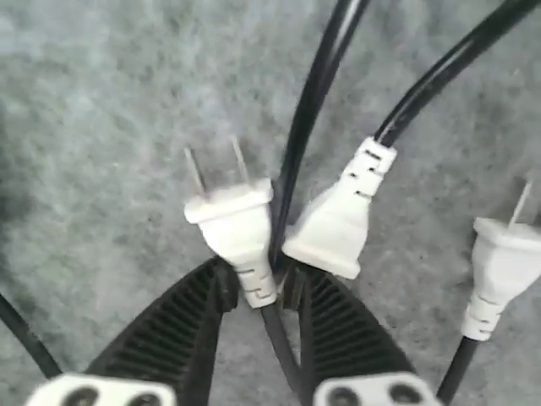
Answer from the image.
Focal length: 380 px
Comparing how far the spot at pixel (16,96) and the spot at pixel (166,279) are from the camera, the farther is the spot at pixel (166,279).
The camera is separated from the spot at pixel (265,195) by 102 mm.
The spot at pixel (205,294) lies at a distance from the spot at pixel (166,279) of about 22 mm.
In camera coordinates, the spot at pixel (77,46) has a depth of 97 mm.
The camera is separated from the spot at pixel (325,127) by 110 mm.
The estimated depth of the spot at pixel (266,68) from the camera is 103 mm.
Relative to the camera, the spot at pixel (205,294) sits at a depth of 106 mm.
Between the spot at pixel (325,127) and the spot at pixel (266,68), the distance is 23 mm.
